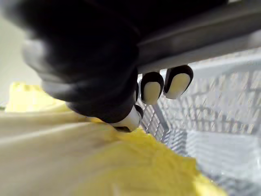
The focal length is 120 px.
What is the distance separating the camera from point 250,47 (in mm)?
64

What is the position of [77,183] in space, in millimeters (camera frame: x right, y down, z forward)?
(-39, 63, 97)

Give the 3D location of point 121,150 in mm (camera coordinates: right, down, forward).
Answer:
(-6, 52, 136)

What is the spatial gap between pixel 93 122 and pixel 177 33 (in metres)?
0.117

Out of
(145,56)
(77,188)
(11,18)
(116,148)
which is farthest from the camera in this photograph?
(116,148)

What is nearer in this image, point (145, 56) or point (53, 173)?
point (145, 56)

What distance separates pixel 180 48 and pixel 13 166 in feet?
0.449

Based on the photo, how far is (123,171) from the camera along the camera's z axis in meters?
0.122

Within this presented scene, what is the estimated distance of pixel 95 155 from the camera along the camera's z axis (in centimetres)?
12.0

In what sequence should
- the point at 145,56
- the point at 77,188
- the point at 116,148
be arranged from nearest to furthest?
the point at 145,56
the point at 77,188
the point at 116,148

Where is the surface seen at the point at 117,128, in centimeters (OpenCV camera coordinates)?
(-0.9, 2.3, 11.5)

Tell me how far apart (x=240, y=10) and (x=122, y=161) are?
5.42 inches

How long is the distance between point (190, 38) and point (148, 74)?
44 millimetres

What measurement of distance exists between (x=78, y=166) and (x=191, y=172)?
0.437 feet

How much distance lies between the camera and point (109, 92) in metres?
0.060

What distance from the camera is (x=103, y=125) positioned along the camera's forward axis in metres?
0.142

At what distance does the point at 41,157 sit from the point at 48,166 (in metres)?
0.010

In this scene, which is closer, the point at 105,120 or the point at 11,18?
the point at 11,18

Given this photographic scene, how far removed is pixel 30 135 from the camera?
111mm

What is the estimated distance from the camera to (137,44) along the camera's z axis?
0.198ft

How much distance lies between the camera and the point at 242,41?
6.0 cm

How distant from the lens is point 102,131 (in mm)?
139
